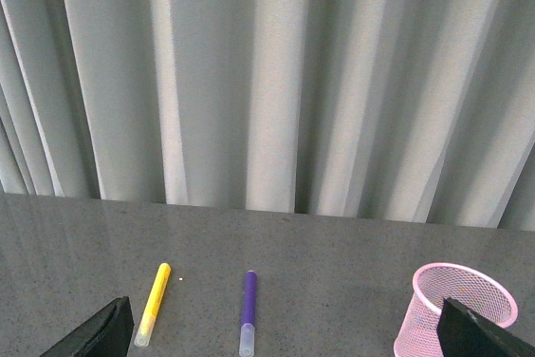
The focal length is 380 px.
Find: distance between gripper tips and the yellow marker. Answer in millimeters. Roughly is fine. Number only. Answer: 342
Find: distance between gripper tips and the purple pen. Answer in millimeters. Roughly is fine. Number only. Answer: 329
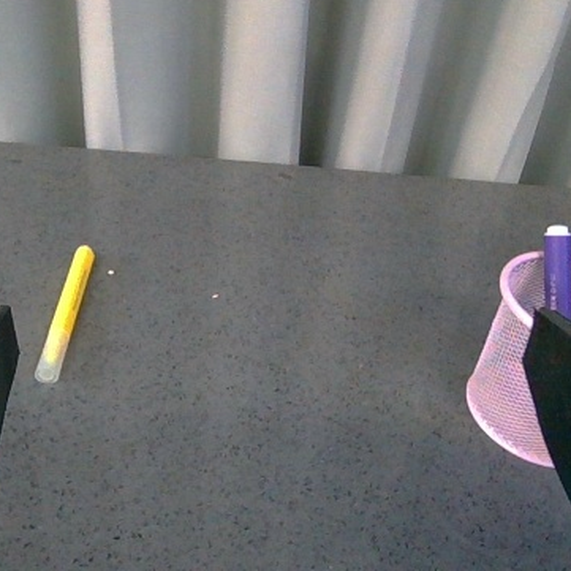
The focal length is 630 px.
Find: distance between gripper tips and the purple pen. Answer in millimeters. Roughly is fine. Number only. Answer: 325
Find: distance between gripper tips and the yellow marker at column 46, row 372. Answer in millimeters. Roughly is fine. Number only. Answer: 337
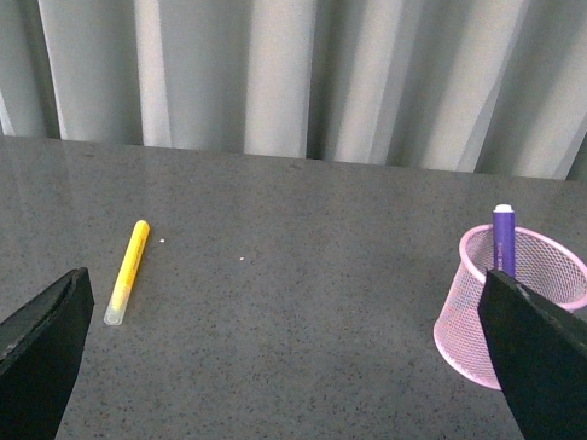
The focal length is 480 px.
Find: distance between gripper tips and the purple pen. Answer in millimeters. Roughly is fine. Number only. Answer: 327
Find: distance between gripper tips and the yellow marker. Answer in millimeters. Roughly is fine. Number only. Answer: 351
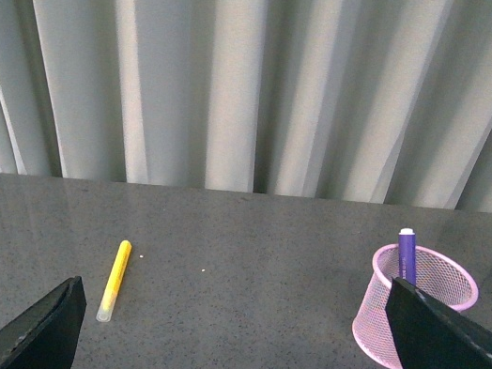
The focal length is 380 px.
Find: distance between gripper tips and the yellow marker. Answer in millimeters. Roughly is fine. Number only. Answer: 354
